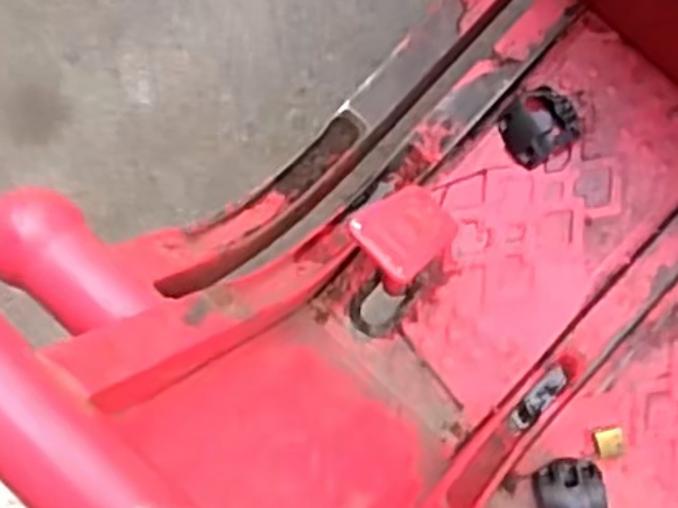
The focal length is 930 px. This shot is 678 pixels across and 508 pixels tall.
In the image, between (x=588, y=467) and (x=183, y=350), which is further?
(x=588, y=467)

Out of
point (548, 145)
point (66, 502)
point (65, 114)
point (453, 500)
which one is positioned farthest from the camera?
point (65, 114)

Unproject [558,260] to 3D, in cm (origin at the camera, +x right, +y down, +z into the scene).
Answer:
(19.6, 0.6, 80.7)

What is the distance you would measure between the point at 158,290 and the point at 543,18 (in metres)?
0.415

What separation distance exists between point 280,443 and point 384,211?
198mm

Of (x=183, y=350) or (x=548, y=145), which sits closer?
(x=183, y=350)

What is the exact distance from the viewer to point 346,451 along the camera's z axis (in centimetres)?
72.4

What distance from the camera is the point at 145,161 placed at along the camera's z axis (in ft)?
3.599

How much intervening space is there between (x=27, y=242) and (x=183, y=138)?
1.540 ft

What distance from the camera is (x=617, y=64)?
0.806 metres

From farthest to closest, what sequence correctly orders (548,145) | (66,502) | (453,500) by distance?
1. (548,145)
2. (453,500)
3. (66,502)

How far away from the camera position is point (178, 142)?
42.97 inches

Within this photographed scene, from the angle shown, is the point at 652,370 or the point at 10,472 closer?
the point at 10,472

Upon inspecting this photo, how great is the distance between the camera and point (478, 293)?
81.7 centimetres

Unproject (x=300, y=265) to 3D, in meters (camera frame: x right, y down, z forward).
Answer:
(-0.032, 0.011, 0.814)

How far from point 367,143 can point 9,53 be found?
20.04 inches

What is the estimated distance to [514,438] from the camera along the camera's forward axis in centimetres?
79.4

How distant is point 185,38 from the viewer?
110.4 centimetres

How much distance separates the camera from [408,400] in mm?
809

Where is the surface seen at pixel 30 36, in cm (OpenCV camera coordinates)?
(-35.1, -24.9, 111.8)

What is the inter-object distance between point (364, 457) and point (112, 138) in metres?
0.552

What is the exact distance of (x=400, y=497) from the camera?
0.720 metres

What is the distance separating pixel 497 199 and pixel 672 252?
0.526ft
